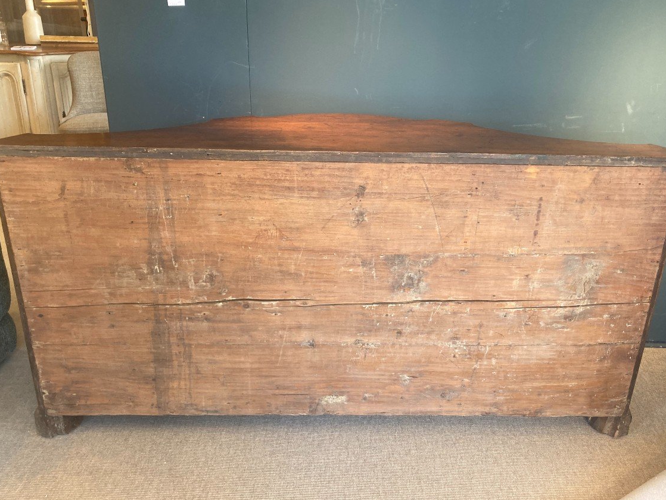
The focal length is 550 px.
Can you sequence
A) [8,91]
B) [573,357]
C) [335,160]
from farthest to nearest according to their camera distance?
[8,91], [573,357], [335,160]

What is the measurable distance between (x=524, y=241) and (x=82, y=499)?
1260mm

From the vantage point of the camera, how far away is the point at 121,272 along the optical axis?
4.49 feet

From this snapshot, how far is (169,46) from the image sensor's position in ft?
5.82

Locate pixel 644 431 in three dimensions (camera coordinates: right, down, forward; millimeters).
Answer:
(934, 544, 1636)

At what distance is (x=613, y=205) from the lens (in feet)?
4.38

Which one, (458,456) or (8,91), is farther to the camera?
(8,91)

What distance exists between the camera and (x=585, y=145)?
1.45 metres

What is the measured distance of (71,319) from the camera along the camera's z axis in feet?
4.63

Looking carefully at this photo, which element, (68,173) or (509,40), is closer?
(68,173)

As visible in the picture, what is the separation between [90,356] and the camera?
4.76ft

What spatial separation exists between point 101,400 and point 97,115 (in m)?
2.47

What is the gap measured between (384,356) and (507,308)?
34 cm

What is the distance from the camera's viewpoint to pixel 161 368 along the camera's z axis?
1.47 meters

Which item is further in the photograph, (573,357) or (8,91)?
(8,91)

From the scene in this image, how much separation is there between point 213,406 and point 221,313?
0.29 metres

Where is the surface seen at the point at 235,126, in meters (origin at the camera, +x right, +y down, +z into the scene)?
(-0.28, -0.35, 1.55)

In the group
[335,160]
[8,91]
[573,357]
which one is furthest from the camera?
[8,91]

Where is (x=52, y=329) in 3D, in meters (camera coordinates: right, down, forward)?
(-0.73, 0.21, 1.42)

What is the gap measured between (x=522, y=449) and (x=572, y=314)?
0.42m

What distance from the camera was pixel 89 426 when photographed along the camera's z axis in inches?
63.3

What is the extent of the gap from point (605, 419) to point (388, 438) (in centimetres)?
64

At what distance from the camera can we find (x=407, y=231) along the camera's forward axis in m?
1.33
